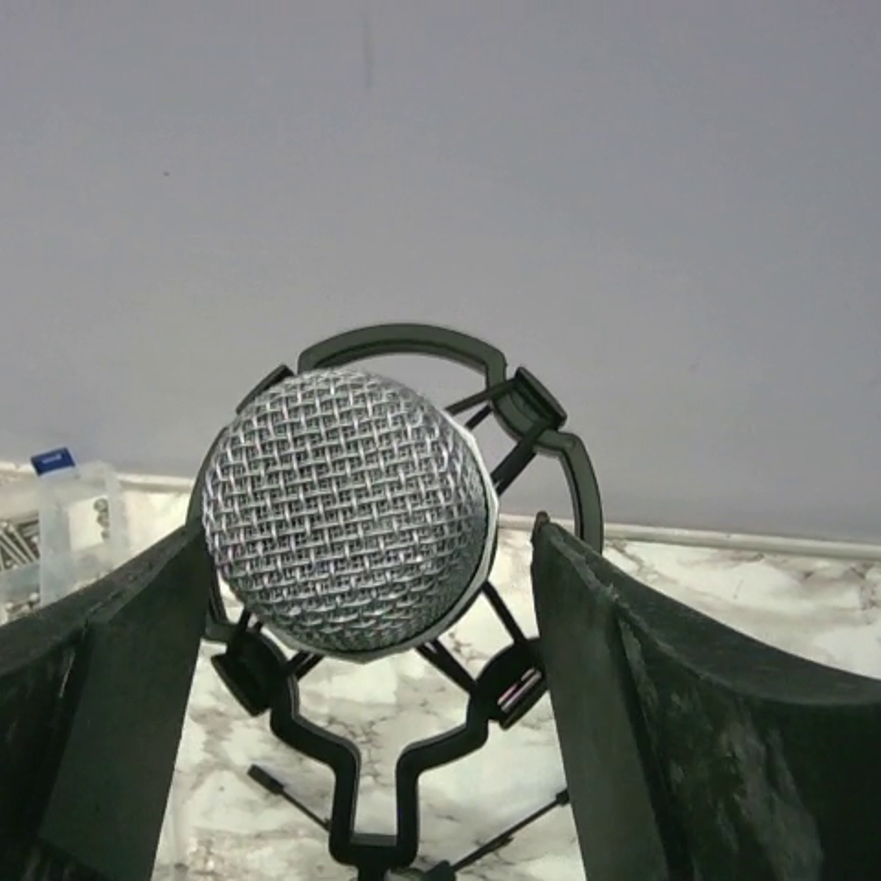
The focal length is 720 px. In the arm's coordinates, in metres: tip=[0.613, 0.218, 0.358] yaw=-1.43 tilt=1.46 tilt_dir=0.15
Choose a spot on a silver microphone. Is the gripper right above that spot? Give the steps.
Silver microphone: at (351, 496)
Spot straight below the gripper: (370, 539)
Error right in the image ≈ -0.002 m
Error up in the image ≈ -0.004 m
Image right, in the arm's axes = (cos(yaw), sin(yaw)) = (cos(-1.43), sin(-1.43)) = (0.140, -0.990)
Image up, in the arm's axes = (-sin(yaw), cos(yaw)) = (0.990, 0.140)
Move = error right * image right + error up * image up = -0.002 * (0.140, -0.990) + (-0.004) * (0.990, 0.140) = (-0.004, 0.001) m
New position = tip + move = (0.613, 0.218) + (-0.004, 0.001) = (0.609, 0.219) m
Length of the move = sqrt((-0.004)^2 + 0.001^2) = 0.004 m
Lined up (within 0.02 m)? 0.004 < 0.02, so yes
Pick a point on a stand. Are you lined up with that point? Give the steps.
Stand: at (261, 678)
Spot straight below the gripper: (370, 539)
Error right in the image ≈ -0.025 m
Error up in the image ≈ -0.023 m
Image right, in the arm's axes = (cos(yaw), sin(yaw)) = (cos(-1.43), sin(-1.43)) = (0.140, -0.990)
Image up, in the arm's axes = (-sin(yaw), cos(yaw)) = (0.990, 0.140)
Move = error right * image right + error up * image up = -0.025 * (0.140, -0.990) + (-0.023) * (0.990, 0.140) = (-0.026, 0.022) m
New position = tip + move = (0.613, 0.218) + (-0.026, 0.022) = (0.587, 0.240) m
Length of the move = sqrt((-0.026)^2 + 0.022^2) = 0.034 m
Lined up (within 0.02 m)? 0.034 >= 0.02, so no
